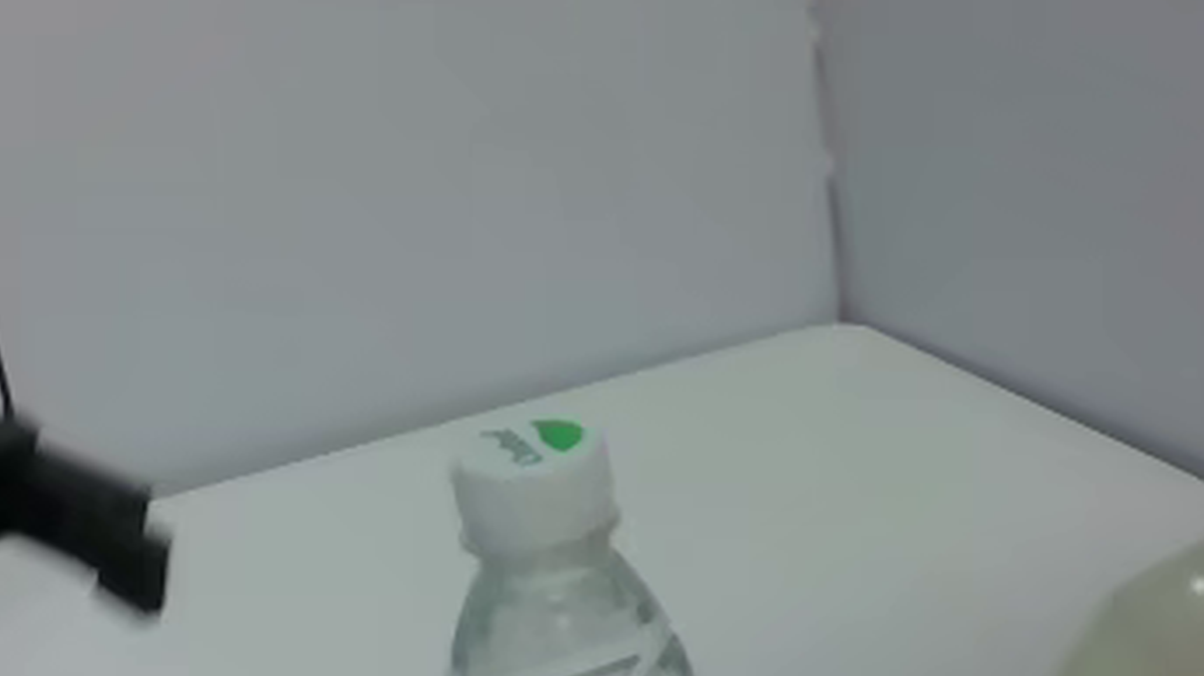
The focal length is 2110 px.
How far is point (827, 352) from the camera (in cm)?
100.2
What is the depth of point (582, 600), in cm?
43.0
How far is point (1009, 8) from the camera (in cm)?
84.7
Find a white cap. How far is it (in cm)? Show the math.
Location: (537, 488)
Opposite edges: (460, 498), (611, 467)
Size in pixels = sqrt((611 - 460)^2 + (498 - 467)^2) = 154 px
Actual size ≈ 3.1 cm
Depth = focal length * actual size / size in pixels = 2110 * 3.1 / 154 = 42.5 cm
